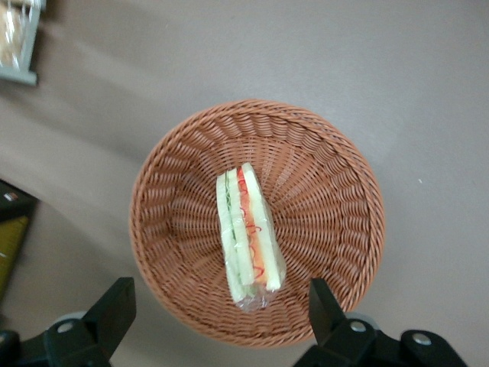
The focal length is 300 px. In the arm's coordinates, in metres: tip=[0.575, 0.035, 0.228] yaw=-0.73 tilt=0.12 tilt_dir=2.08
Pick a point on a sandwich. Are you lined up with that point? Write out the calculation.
Sandwich: at (247, 235)
Spot straight below the gripper: (249, 220)
Gap right in the image ~ -0.001 m
Gap up in the image ~ -0.013 m
Image right, in the arm's axes = (cos(yaw), sin(yaw)) = (cos(-0.73), sin(-0.73)) = (0.745, -0.667)
Image up, in the arm's axes = (-sin(yaw), cos(yaw)) = (0.667, 0.745)
Move = gap right * image right + gap up * image up = -0.001 * (0.745, -0.667) + (-0.013) * (0.667, 0.745) = (-0.009, -0.009) m
New position = tip + move = (0.575, 0.035) + (-0.009, -0.009) = (0.566, 0.026) m
Distance to move = sqrt((-0.009)**2 + (-0.009)**2) = 0.013 m
Lined up (within 0.02 m)? 0.013 < 0.02, so yes
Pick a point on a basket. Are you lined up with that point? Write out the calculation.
Basket: at (313, 222)
Spot straight below the gripper: (249, 220)
Gap right in the image ~ 0.073 m
Gap up in the image ~ -0.019 m
Image right, in the arm's axes = (cos(yaw), sin(yaw)) = (cos(-0.73), sin(-0.73)) = (0.745, -0.667)
Image up, in the arm's axes = (-sin(yaw), cos(yaw)) = (0.667, 0.745)
Move = gap right * image right + gap up * image up = 0.073 * (0.745, -0.667) + (-0.019) * (0.667, 0.745) = (0.042, -0.063) m
New position = tip + move = (0.575, 0.035) + (0.042, -0.063) = (0.617, -0.028) m
Distance to move = sqrt(0.042**2 + (-0.063)**2) = 0.076 m
Lined up (within 0.02 m)? 0.076 >= 0.02, so no
